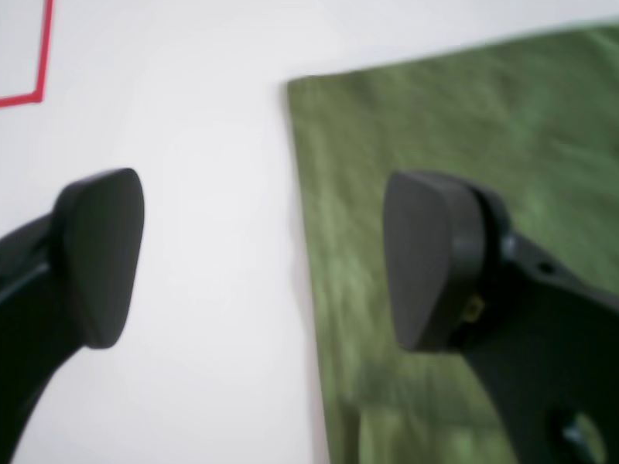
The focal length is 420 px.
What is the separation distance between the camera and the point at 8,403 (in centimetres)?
6.5

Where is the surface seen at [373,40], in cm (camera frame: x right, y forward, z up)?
(4.0, 27.4, 12.3)

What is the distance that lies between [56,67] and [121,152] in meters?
0.115

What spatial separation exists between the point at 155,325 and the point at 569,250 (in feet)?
0.801

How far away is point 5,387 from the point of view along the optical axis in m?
0.064

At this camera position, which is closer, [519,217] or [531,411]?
[531,411]

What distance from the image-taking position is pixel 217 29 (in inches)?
11.99

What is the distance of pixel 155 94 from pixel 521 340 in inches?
11.86

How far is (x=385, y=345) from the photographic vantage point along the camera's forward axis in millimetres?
235

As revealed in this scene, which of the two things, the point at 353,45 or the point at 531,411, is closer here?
the point at 531,411

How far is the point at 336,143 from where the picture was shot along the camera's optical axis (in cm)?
26.5

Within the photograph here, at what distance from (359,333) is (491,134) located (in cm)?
13.6

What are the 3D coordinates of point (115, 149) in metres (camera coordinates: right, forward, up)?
(-0.147, 0.305, 0.062)

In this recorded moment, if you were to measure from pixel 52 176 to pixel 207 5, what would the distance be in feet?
0.590

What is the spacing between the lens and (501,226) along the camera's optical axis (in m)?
0.077

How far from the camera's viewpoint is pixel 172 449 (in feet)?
0.819

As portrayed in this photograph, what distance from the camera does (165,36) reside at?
12.39 inches

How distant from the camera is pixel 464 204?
0.260ft

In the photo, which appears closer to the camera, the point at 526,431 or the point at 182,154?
the point at 526,431

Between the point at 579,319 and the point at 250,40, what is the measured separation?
28.6cm

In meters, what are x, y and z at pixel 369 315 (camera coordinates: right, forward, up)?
(0.033, 0.240, -0.047)
